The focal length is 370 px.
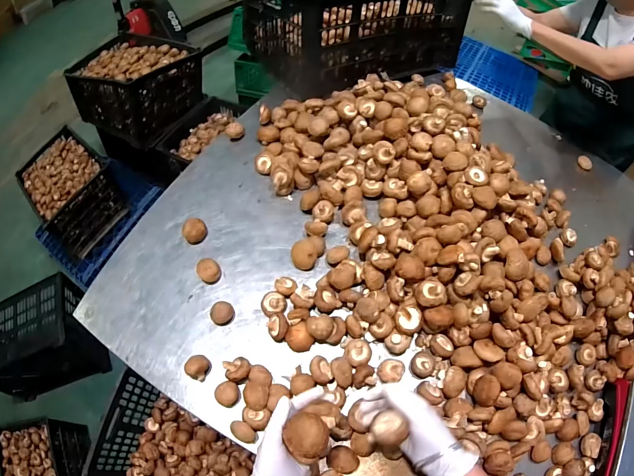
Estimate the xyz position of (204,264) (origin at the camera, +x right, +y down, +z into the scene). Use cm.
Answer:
(-20.4, 4.4, 64.5)

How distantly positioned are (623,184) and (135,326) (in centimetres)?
135.1

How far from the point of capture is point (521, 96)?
2322 millimetres

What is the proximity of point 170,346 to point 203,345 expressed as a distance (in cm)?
6.5

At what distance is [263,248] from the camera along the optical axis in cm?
70.0

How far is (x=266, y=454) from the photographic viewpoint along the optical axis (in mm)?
365

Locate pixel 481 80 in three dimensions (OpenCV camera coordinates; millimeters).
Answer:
(1113, -1163, 2298)

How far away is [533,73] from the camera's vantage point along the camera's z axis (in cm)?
257.3

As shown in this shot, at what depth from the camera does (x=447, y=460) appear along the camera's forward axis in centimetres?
34.4

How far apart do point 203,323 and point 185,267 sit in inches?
4.59

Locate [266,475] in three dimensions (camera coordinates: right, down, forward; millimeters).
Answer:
(-69, 260, 354)

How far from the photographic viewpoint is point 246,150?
814mm

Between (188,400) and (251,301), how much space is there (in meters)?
0.202

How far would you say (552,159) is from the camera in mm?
881

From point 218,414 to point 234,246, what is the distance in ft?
1.023

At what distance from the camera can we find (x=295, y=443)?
14.59 inches

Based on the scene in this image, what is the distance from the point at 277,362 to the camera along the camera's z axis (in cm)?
58.4

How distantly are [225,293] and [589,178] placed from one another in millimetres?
1015
